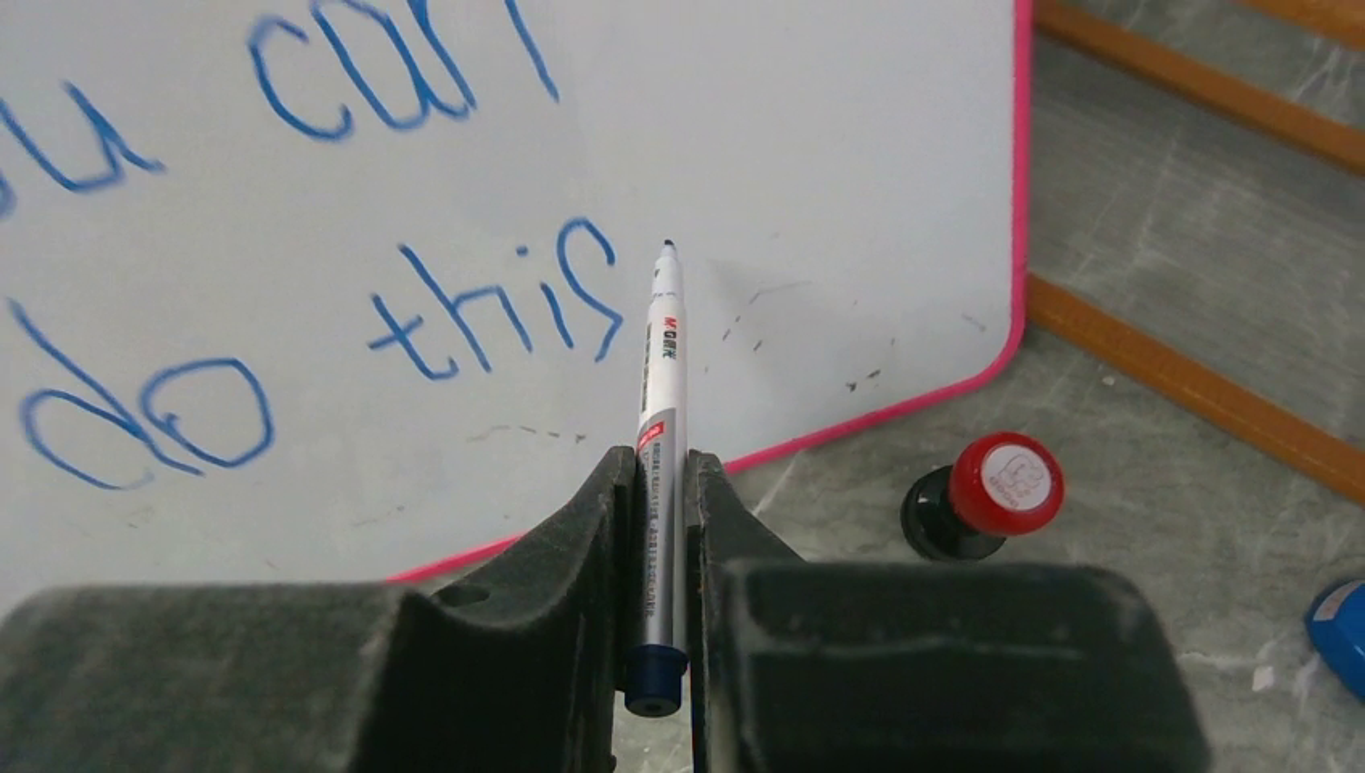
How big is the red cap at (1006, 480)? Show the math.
Physical size ≈ 3.5 cm
Opposite edges: (1006, 432), (1006, 535)
Size in the image = 535 − 432 = 103 px
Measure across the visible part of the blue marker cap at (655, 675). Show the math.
Physical size ≈ 1.1 cm
Opposite edges: (653, 717), (657, 645)
Size in the image = √((657 − 653)² + (717 − 645)²) = 72 px
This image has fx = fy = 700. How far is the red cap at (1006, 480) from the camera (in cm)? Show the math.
Distance = focal length × physical size ÷ size in the image = 700 × 3.5 ÷ 103 = 23.8 cm
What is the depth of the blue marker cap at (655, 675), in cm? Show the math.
Distance = focal length × physical size ÷ size in the image = 700 × 1.1 ÷ 72 = 10.7 cm
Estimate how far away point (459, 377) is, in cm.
23.8
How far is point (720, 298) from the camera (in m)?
0.243
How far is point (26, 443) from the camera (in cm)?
22.0
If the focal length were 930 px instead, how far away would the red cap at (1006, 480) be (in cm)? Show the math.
Distance = focal length × physical size ÷ size in the image = 930 × 3.5 ÷ 103 = 31.6 cm
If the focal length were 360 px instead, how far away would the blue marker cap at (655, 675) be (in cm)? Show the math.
Distance = focal length × physical size ÷ size in the image = 360 × 1.1 ÷ 72 = 5.5 cm
